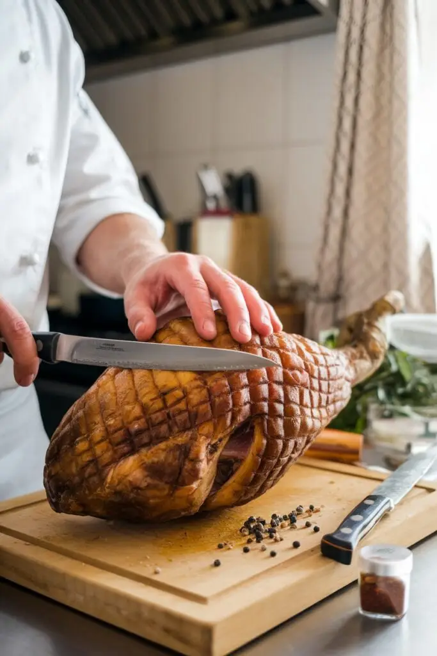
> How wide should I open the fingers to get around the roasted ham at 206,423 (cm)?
19.0 cm
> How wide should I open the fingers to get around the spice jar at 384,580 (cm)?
4.5 cm
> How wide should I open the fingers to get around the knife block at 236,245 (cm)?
13.8 cm
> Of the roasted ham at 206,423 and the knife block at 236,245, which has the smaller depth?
The roasted ham
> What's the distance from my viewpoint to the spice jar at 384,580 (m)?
0.994 m
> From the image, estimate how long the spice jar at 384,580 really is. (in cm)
6.6 cm
